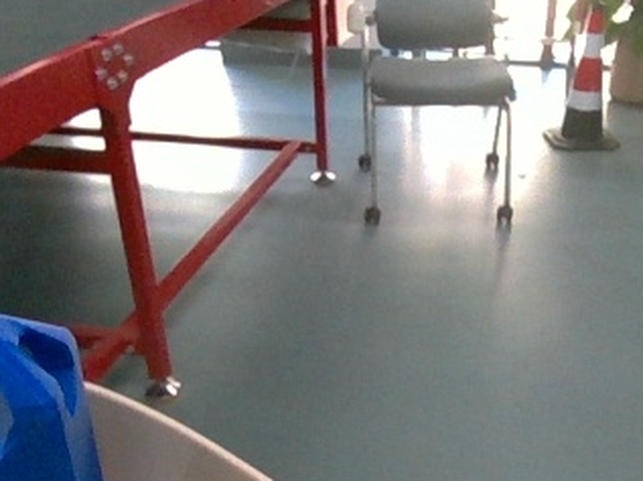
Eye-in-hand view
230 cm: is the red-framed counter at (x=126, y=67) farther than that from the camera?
no
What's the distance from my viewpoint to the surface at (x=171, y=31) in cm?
182
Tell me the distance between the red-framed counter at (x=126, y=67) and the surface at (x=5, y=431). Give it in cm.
150
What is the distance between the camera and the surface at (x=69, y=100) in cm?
146
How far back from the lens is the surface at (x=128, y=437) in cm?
26
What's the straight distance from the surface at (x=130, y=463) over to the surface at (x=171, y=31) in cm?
165
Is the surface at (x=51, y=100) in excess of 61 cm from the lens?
yes
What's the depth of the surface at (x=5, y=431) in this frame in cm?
21
